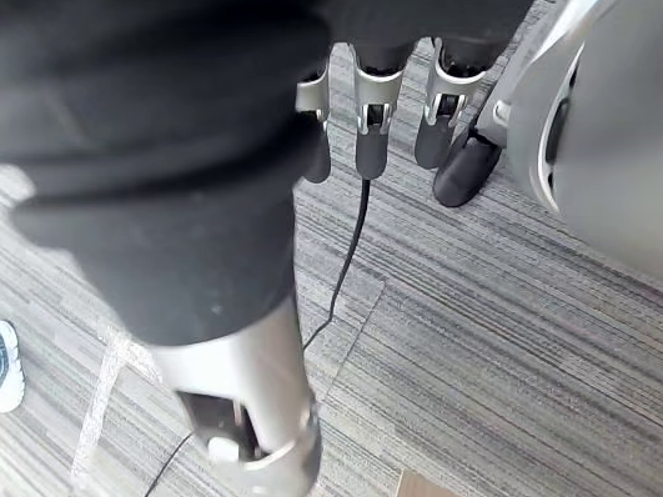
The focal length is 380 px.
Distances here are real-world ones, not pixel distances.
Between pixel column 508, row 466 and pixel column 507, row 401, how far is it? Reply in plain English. The 3D distance between pixel column 507, row 401 and pixel column 508, row 466 comes to 105 mm.
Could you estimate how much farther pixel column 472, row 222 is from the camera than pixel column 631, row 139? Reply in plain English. Subtracting the depth of pixel column 631, row 139 from that of pixel column 472, row 222 gives 396 mm.
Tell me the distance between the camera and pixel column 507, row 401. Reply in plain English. Along the camera's viewing axis, pixel column 507, row 401 is 569 mm out.
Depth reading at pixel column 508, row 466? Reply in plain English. Seen from the camera, pixel column 508, row 466 lies at a depth of 576 mm.
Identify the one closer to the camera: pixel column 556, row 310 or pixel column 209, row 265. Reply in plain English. In the depth comparison of pixel column 556, row 310 and pixel column 209, row 265, the closer one is pixel column 209, row 265.
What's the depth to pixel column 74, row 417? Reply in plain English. From the look of it, pixel column 74, row 417 is 885 mm from the camera.
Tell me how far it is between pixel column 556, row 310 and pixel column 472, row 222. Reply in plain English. Pixel column 556, row 310 and pixel column 472, row 222 sit about 170 mm from each other.
